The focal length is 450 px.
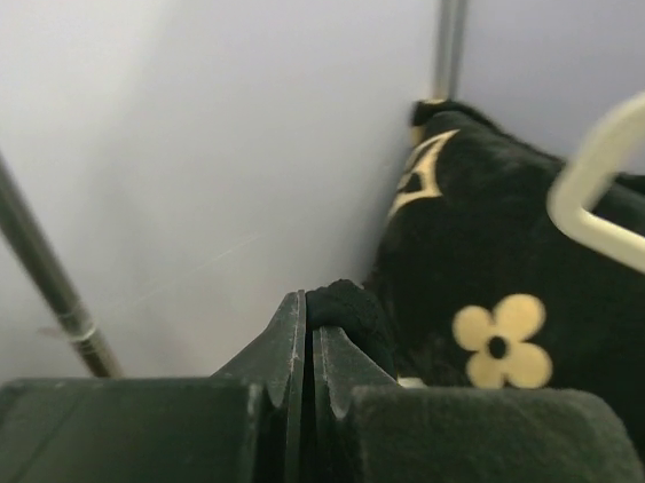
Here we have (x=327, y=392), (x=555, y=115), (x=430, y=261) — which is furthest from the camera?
(x=555, y=115)

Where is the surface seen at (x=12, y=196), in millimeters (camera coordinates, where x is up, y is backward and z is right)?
(24, -229, -163)

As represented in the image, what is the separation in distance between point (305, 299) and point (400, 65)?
1.819 feet

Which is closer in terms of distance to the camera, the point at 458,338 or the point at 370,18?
the point at 458,338

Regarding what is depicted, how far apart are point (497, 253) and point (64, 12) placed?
0.453 m

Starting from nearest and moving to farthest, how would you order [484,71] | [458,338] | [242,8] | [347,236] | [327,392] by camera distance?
1. [327,392]
2. [242,8]
3. [458,338]
4. [484,71]
5. [347,236]

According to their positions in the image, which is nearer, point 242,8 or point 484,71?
point 242,8

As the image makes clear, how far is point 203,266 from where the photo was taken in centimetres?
54.9

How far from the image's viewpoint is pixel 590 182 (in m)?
0.154

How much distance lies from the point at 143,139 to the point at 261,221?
192mm

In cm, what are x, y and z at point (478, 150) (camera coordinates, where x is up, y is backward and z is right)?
(11.3, -56.2, 19.3)

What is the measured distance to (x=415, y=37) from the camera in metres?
0.611

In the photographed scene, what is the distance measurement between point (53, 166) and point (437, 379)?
470mm

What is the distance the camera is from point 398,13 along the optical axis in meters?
0.573

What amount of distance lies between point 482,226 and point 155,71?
1.215 ft

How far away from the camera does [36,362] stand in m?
0.457

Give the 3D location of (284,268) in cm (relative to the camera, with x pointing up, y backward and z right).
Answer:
(-3.9, -65.1, -5.5)

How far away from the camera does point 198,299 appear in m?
0.568

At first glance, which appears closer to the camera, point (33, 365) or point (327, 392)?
point (327, 392)

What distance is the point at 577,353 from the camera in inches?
16.22

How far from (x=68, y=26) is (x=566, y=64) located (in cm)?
53.9

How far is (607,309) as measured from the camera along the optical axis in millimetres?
403

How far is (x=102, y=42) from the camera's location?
37.4 centimetres
